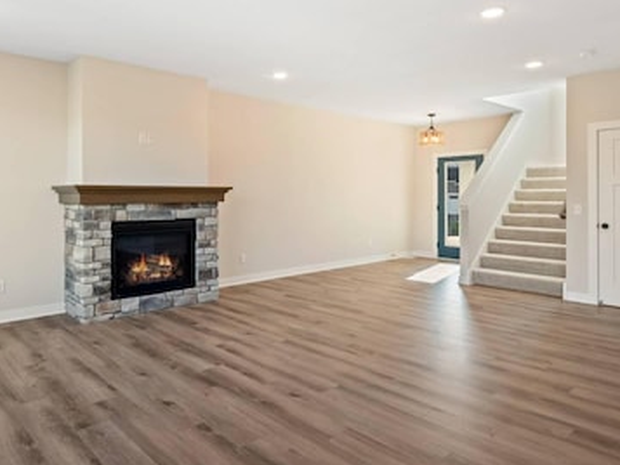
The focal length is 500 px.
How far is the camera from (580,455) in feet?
8.43

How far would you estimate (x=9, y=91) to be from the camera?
4.81 meters

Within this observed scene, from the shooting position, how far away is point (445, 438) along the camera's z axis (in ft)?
8.84

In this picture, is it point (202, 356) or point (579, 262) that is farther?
point (579, 262)

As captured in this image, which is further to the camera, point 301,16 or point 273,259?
point 273,259

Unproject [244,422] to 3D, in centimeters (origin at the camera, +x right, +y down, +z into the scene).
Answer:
(-39, 109, 278)

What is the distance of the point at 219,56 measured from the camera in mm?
5188

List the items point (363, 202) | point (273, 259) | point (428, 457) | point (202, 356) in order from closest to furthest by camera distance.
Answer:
point (428, 457), point (202, 356), point (273, 259), point (363, 202)

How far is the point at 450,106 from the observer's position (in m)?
8.24

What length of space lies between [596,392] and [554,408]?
0.48 metres

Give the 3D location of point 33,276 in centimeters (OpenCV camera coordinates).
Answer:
(-295, 47, 501)

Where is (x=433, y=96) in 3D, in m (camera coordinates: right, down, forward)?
(1.71, -1.92, 7.40)

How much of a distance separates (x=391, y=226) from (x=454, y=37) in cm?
560

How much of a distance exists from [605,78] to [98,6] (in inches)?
215

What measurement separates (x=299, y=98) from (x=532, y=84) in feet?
9.98

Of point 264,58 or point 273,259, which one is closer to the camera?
point 264,58

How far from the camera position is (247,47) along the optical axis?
4926mm

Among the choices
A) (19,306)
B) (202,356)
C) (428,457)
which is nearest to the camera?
(428,457)

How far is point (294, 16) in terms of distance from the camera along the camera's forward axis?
4132 mm

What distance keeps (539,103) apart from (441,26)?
478 cm

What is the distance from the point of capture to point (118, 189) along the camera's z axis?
5.05m

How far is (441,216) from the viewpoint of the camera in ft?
33.8

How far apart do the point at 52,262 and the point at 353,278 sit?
4.38 meters
